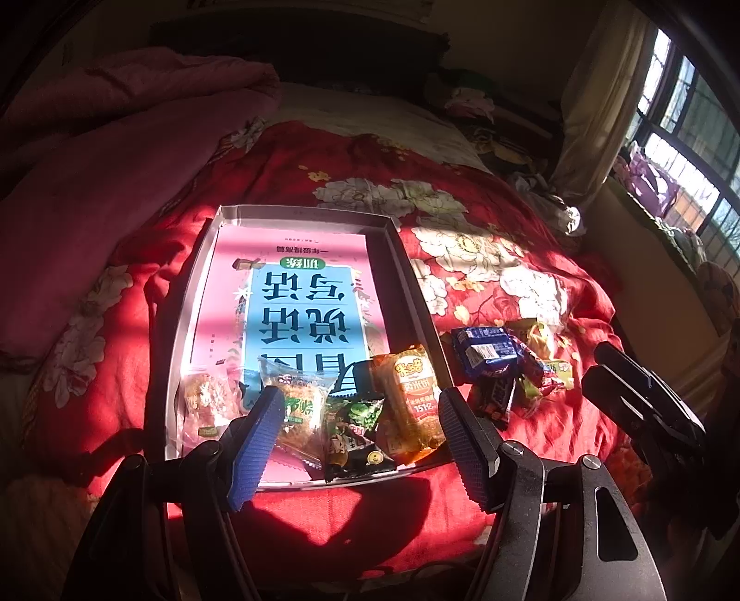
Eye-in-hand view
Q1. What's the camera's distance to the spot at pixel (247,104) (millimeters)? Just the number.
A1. 562

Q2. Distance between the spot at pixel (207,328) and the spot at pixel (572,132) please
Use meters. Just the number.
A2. 2.123

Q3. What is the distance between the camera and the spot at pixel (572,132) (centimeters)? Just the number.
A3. 117.0

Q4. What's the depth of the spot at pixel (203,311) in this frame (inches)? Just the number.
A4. 9.7

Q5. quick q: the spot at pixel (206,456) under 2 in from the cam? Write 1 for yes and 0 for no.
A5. 0

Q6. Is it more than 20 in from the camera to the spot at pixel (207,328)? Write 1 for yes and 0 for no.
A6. 0

